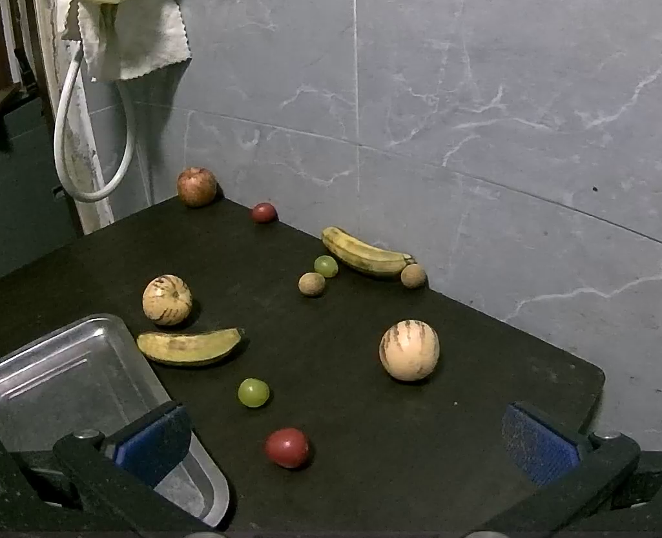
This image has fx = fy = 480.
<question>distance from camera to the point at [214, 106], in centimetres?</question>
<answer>The point at [214, 106] sits about 69.5 centimetres away.</answer>
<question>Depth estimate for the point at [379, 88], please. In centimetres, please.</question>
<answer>It's 47.7 centimetres away.</answer>
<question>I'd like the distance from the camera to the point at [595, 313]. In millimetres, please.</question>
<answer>Roughly 408 millimetres.</answer>
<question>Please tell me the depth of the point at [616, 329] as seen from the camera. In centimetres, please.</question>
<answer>That's 39.6 centimetres.</answer>
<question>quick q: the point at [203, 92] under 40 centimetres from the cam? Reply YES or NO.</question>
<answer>NO.</answer>
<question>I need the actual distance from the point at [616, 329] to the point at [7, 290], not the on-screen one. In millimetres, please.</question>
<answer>751 millimetres</answer>
